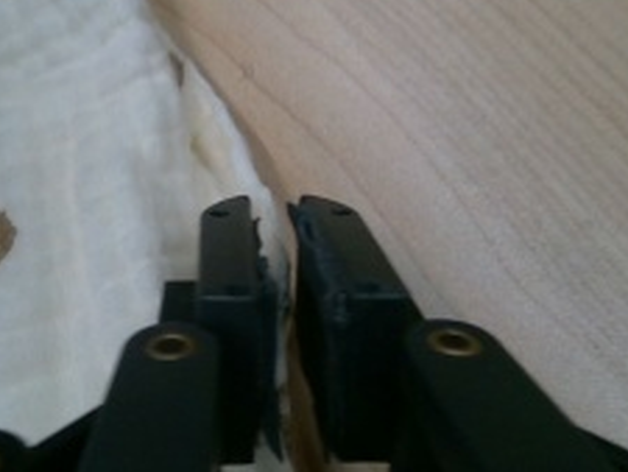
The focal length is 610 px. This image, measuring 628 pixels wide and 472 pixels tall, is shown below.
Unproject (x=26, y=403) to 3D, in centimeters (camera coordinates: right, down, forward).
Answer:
(-4.2, 2.5, 8.5)

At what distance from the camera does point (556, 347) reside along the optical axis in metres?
0.118

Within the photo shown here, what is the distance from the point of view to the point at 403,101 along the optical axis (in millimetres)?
135

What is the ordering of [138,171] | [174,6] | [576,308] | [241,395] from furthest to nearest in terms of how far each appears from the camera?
[174,6]
[576,308]
[138,171]
[241,395]

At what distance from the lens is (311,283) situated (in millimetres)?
83

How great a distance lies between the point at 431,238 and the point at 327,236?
4.4 cm

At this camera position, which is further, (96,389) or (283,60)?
(283,60)

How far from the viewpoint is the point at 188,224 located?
3.74 inches

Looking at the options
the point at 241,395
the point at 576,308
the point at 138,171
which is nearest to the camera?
the point at 241,395

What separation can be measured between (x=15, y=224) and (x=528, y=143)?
101 millimetres

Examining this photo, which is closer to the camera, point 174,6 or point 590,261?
point 590,261

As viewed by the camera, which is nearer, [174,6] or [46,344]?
[46,344]

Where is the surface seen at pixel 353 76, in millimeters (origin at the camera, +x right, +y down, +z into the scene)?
(8, -36, 138)

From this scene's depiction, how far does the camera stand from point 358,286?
0.246 feet

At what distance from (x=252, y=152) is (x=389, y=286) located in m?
0.066

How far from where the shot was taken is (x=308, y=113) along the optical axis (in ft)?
0.444

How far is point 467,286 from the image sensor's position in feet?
0.401

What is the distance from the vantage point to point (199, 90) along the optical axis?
121mm

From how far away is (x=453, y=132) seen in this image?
0.133 m

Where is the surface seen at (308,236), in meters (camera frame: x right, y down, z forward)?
(-0.001, 0.000, 0.089)

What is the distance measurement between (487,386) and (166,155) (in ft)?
0.196

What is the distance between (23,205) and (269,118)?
0.060m

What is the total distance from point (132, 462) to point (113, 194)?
0.166ft
